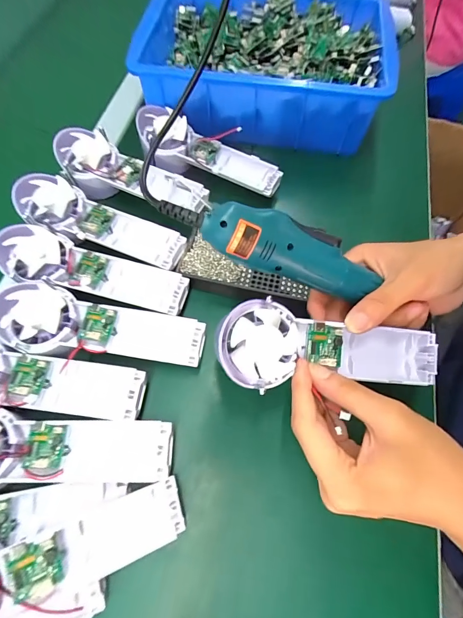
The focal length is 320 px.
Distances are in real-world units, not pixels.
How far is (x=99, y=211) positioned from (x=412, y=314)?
0.310 meters

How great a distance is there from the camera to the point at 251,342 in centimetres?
21.8

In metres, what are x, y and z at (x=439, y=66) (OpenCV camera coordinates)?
(0.546, -0.635, 0.839)

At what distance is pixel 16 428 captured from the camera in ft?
0.819

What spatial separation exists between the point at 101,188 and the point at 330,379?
0.316 metres

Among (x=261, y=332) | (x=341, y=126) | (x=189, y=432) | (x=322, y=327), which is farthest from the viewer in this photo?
(x=341, y=126)

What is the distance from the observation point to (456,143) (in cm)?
88.1

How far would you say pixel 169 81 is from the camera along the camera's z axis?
0.342 m

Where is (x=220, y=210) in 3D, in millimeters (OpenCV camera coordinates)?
(-8, -70, 226)

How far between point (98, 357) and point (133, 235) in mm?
132

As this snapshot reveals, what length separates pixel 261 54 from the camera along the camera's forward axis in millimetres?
406

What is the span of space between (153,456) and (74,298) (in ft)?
0.514

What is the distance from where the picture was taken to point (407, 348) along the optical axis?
0.262 metres

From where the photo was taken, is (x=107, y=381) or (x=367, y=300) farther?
(x=107, y=381)

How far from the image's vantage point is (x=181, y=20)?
420 mm

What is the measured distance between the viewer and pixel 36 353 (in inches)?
10.66

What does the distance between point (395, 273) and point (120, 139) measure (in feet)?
1.175

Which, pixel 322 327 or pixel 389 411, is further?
pixel 322 327

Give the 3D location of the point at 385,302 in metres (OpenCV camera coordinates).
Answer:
(0.114, -0.005, 0.236)

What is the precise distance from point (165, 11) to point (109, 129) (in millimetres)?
159

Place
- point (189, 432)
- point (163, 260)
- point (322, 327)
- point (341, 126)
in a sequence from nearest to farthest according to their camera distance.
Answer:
1. point (322, 327)
2. point (189, 432)
3. point (163, 260)
4. point (341, 126)

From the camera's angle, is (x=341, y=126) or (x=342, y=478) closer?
(x=342, y=478)

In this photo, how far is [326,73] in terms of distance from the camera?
0.372m
